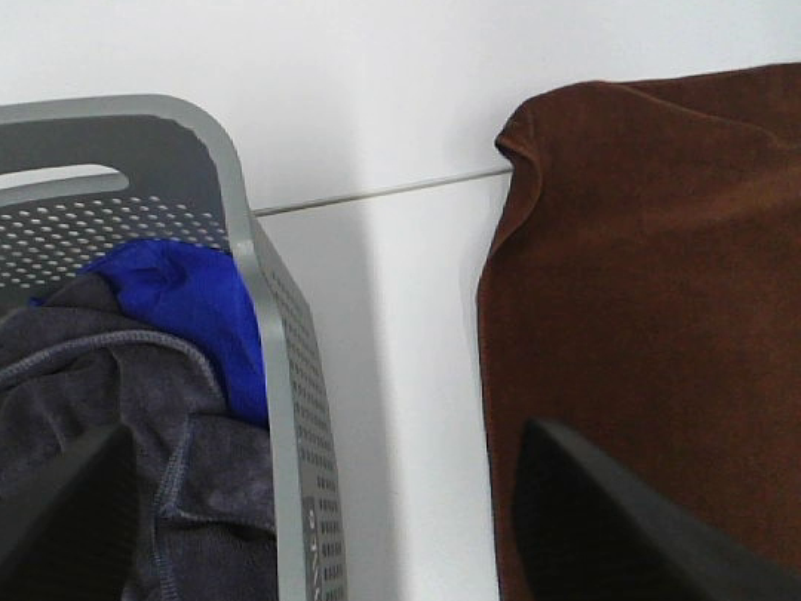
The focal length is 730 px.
fingertip-to-bluish cloth at pixel 183,288 lateral offset	3.0 in left
range to the grey-blue cloth at pixel 67,367	16.4 in
the grey-blue cloth at pixel 67,367 left/right of gripper	left
approach-axis distance from the jaw tips to the bluish cloth at pixel 183,288	11.6 in
